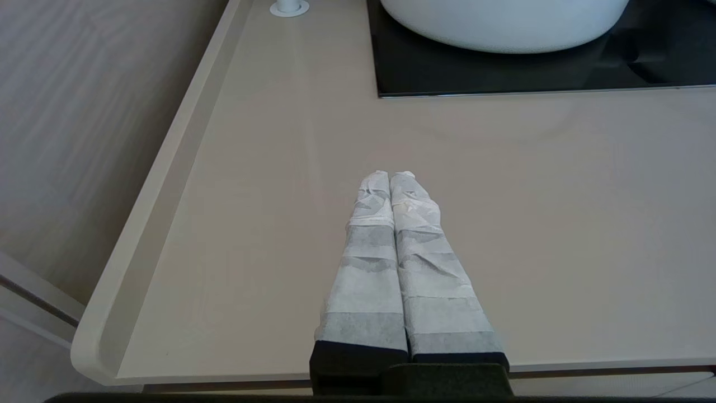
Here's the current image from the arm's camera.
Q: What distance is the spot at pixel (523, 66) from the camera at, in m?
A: 0.414
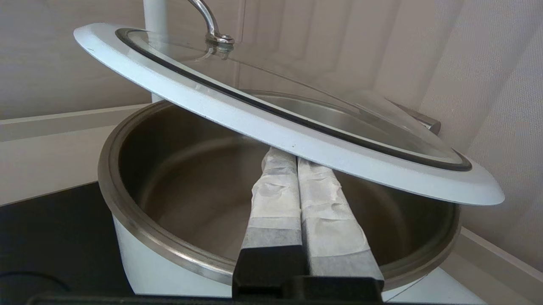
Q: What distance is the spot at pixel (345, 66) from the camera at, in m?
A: 0.464
